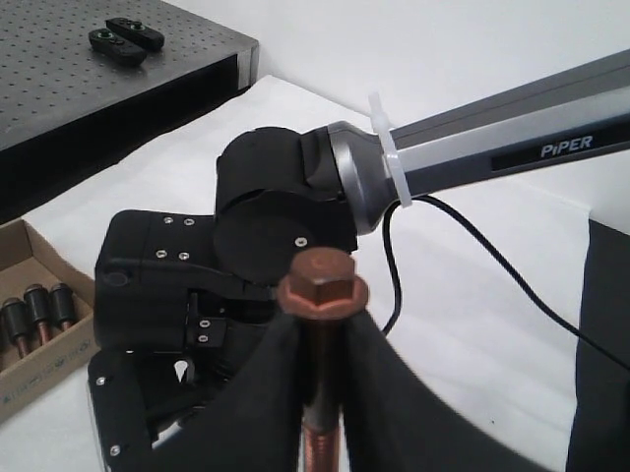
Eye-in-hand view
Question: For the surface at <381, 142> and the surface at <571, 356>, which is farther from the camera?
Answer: the surface at <571, 356>

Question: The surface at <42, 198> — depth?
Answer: 57.4 cm

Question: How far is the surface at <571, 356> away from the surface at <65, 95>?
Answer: 66.6 cm

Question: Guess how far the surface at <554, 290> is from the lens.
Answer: 58.9 cm

